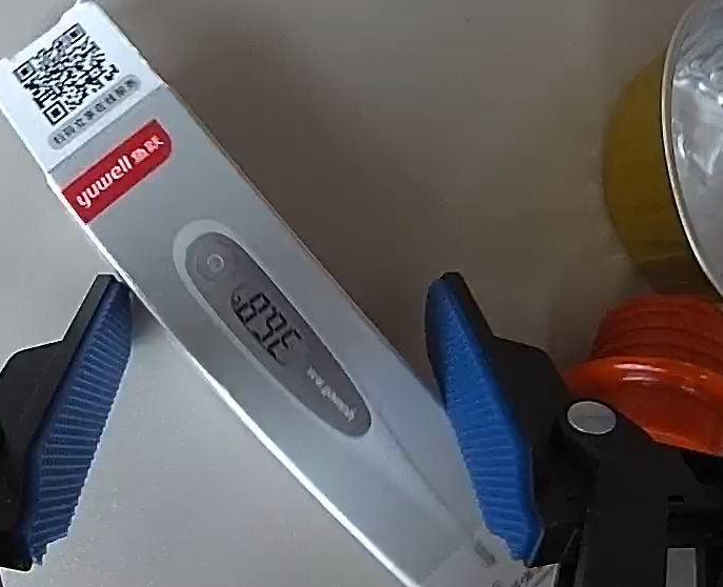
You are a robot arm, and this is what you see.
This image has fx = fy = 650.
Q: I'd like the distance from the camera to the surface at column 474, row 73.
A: 14.6 cm.
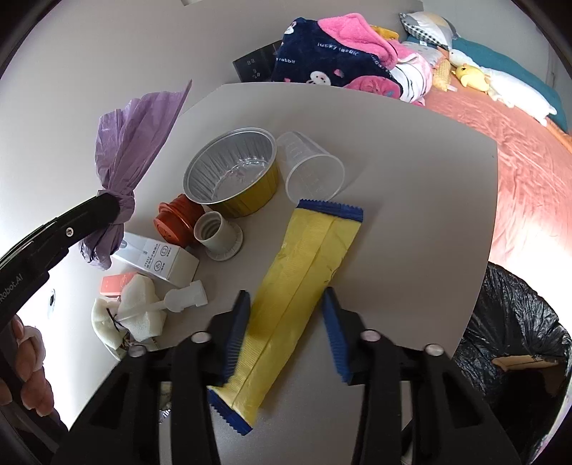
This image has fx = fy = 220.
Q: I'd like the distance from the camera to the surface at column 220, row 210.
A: 15.9 cm.
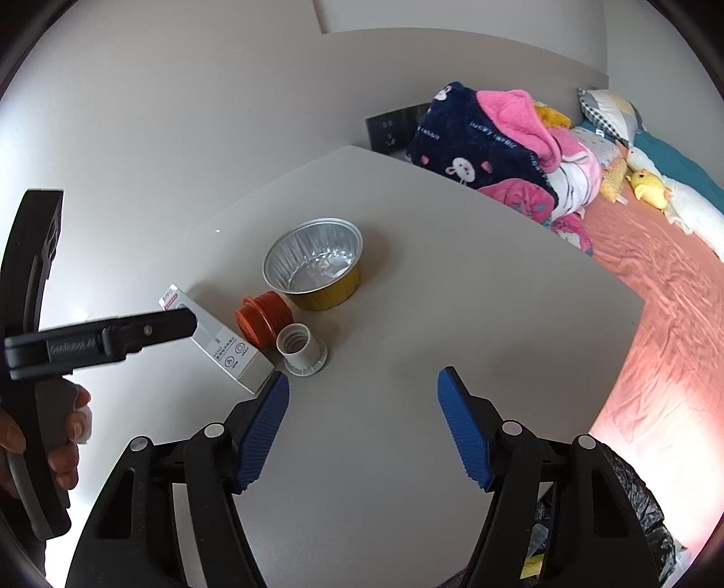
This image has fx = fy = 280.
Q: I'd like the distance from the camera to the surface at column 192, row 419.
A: 17.6 cm.
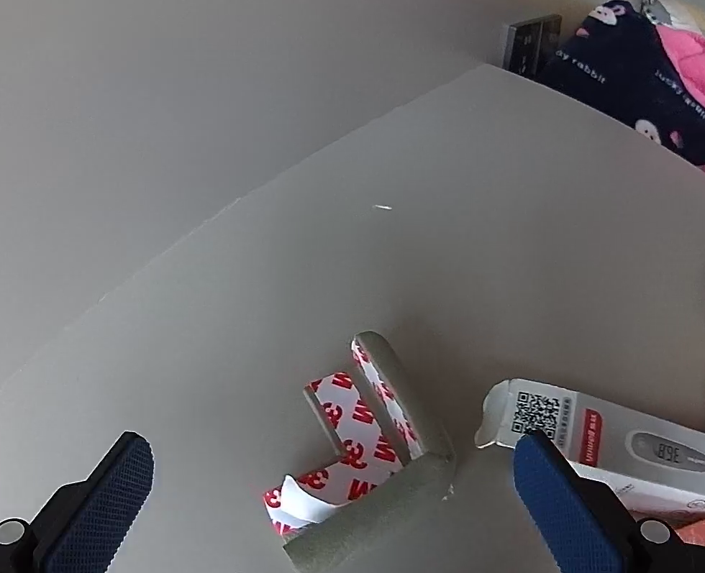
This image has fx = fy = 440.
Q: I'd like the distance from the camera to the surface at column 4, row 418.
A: 14.5 cm.
